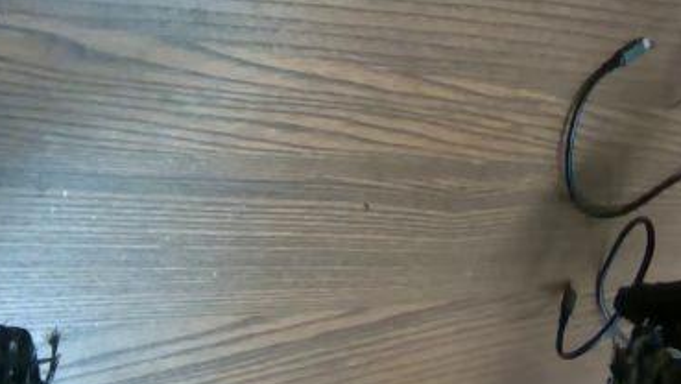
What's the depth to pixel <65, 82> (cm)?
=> 28.1 centimeters
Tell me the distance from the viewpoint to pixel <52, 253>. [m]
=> 0.310 meters
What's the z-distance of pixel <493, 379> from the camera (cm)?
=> 51.3 centimeters
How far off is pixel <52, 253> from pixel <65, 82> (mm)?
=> 91 millimeters
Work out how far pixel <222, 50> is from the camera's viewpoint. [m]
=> 0.307 meters
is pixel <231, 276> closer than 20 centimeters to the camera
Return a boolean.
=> false
